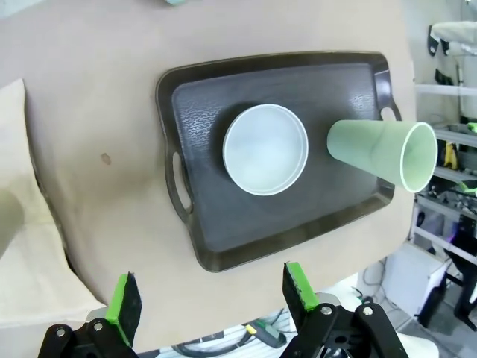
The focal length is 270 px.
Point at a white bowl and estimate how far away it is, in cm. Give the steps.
Position in the image: (264, 150)
Edges: (265, 104), (265, 195)
Apparent size = 195 - 104 = 91 px
Real size ≈ 11.4 cm
Depth = focal length * real size / apparent size = 270 * 11.4 / 91 = 33.8 cm
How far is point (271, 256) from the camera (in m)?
0.447
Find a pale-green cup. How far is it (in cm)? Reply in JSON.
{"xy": [383, 153], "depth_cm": 29.3}
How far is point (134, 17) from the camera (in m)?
0.286
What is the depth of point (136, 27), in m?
0.291
